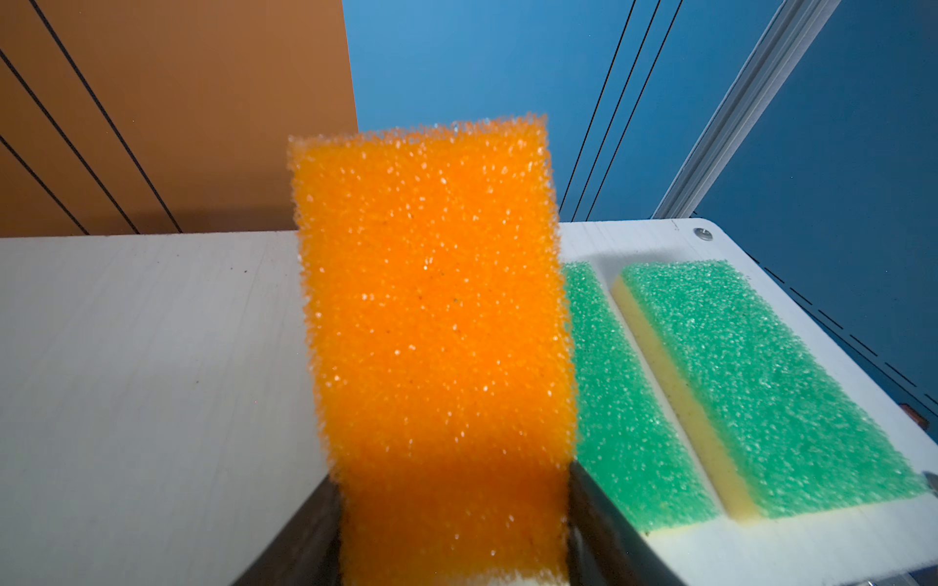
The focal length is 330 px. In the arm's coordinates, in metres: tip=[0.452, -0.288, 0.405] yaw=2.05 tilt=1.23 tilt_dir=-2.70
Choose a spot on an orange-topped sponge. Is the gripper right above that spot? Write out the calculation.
Orange-topped sponge: pixel (428, 210)
Spot straight below the gripper: (454, 477)
Gap right in the image ≈ -0.012 m
Gap up in the image ≈ 0.042 m
Image right, in the arm's axes = (cos(yaw), sin(yaw)) = (cos(2.05), sin(2.05)) = (-0.461, 0.887)
Image up, in the arm's axes = (-sin(yaw), cos(yaw)) = (-0.887, -0.461)
Move = gap right * image right + gap up * image up = -0.012 * (-0.461, 0.887) + 0.042 * (-0.887, -0.461) = (-0.032, -0.030) m
New position = tip + move = (0.452, -0.288) + (-0.032, -0.030) = (0.420, -0.318) m
Length of the move = sqrt((-0.032)^2 + (-0.030)^2) = 0.044 m
Lined up (within 0.02 m)? 0.044 >= 0.02, so no
